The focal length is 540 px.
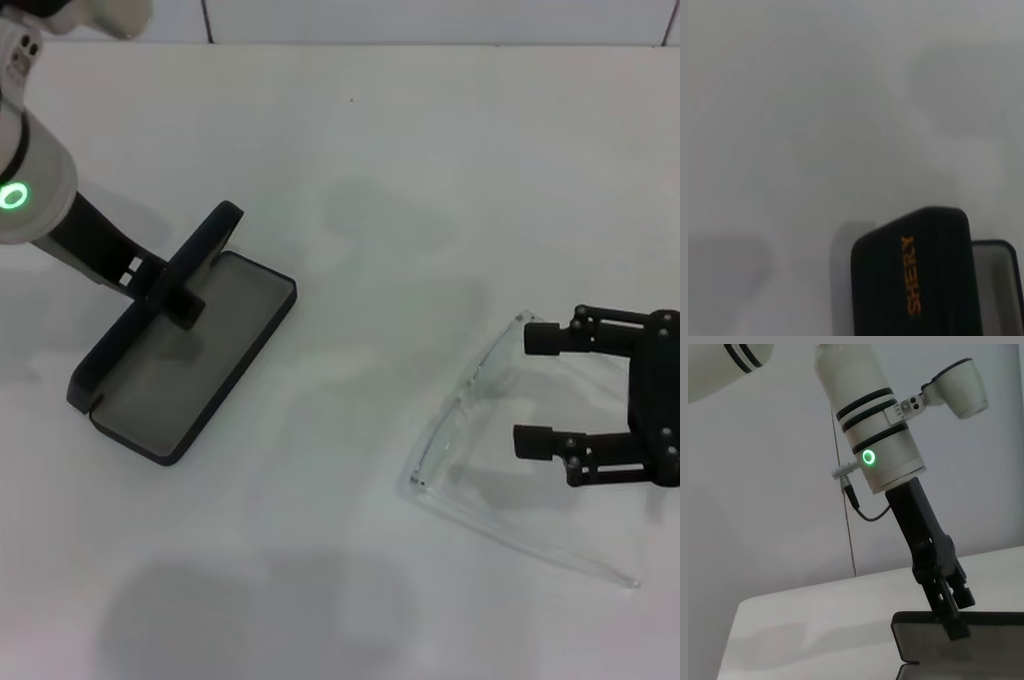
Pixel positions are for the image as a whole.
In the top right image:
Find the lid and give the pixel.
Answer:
[913,326]

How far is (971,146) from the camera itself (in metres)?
0.304

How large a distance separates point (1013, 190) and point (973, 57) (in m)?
0.083

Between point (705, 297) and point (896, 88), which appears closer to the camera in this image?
point (705, 297)

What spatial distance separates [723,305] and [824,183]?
0.082 meters

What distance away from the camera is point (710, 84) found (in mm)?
305

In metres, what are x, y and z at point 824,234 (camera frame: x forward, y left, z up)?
(0.279, 0.016, -0.035)

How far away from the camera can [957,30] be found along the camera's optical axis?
0.332 metres

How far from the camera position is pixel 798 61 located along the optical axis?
31.6cm

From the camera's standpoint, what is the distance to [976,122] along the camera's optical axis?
1.015ft

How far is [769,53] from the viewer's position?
1.036ft

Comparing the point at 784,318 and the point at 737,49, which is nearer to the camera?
the point at 784,318

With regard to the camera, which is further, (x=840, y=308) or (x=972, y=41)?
(x=972, y=41)

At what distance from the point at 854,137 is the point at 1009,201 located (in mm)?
89

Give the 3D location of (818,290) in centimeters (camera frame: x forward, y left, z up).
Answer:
(26.8, 1.9, -6.2)

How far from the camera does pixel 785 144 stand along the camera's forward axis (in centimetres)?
29.5

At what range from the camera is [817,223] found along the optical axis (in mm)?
281

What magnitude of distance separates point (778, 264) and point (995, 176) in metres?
0.125
